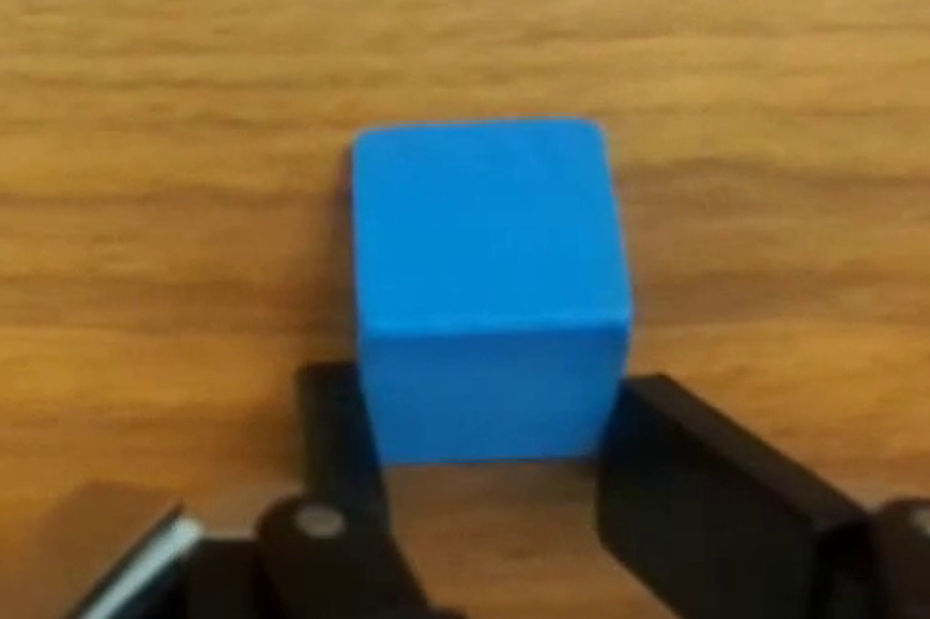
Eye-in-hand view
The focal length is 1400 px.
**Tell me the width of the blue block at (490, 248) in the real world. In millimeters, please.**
30 mm

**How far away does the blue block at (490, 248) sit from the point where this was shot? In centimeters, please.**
15 cm

